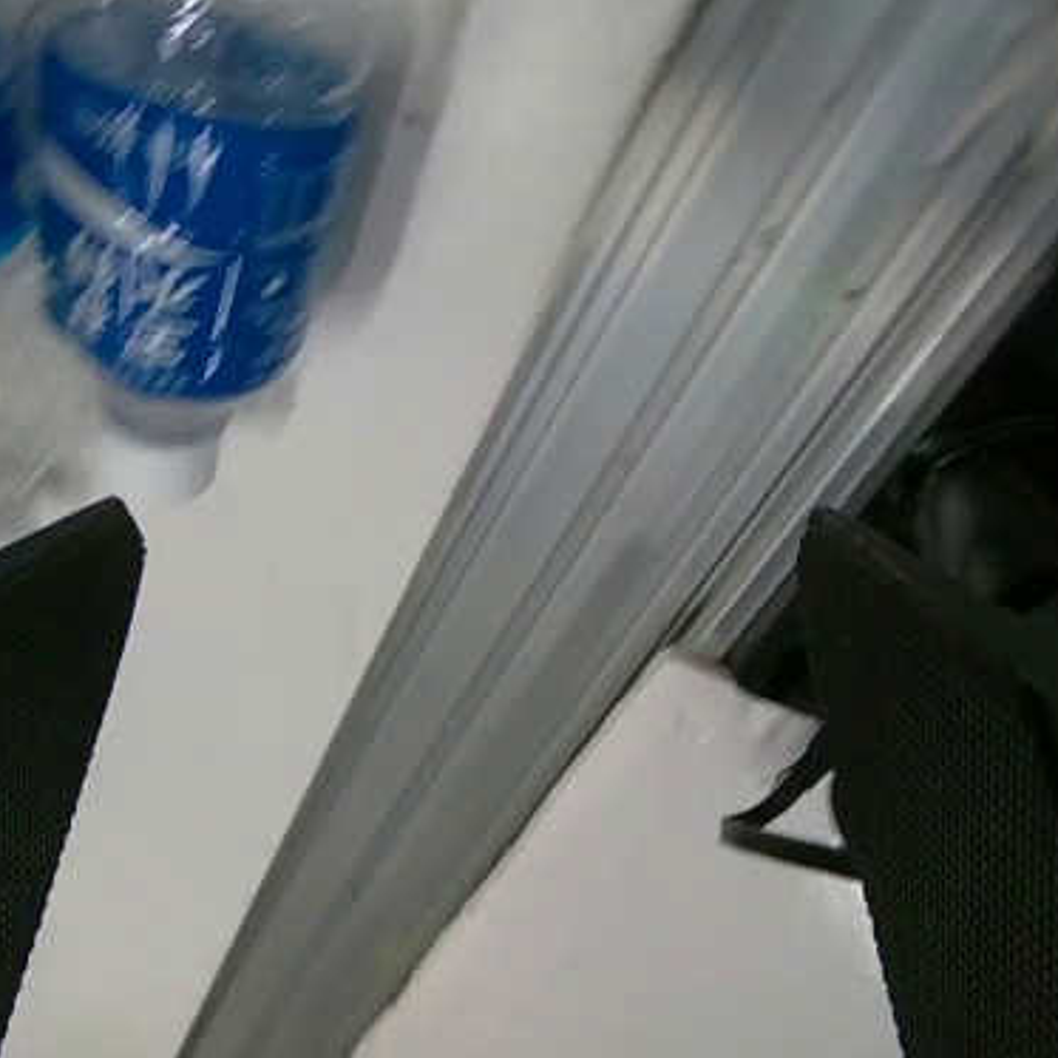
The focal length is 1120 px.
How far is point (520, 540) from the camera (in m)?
0.337
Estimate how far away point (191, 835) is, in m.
0.428
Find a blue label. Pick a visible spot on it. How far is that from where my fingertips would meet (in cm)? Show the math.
Where the fingertips would meet: at (464, 521), depth ≈ 14.9 cm
Blue label: at (185, 222), depth ≈ 21.9 cm
Ahead = object depth − fingertip depth = 21.9 − 14.9 = 7.0 cm
Right of the fingertips ≈ -5.8 cm
Down from the fingertips ≈ -5.1 cm
Total distance = √(ahead² + right² + down²) = √(7.0² + (-5.8)² + (-5.1)²) = 10.4 cm
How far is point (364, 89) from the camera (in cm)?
26.4
